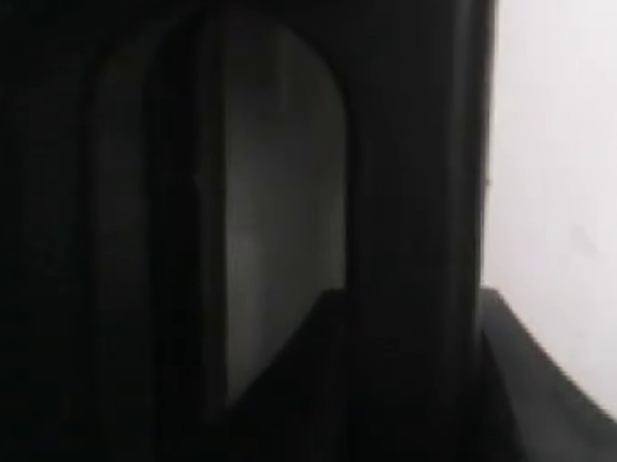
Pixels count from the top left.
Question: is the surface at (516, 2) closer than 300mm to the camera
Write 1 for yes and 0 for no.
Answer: 1

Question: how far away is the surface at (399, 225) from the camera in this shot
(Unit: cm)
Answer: 8.0cm.

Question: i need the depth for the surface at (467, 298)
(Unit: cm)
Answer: 8.4cm.

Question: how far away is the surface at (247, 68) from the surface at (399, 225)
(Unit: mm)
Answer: 69mm.

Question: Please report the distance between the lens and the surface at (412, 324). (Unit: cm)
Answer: 8.4cm.

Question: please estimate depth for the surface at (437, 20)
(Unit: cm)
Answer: 7.2cm.

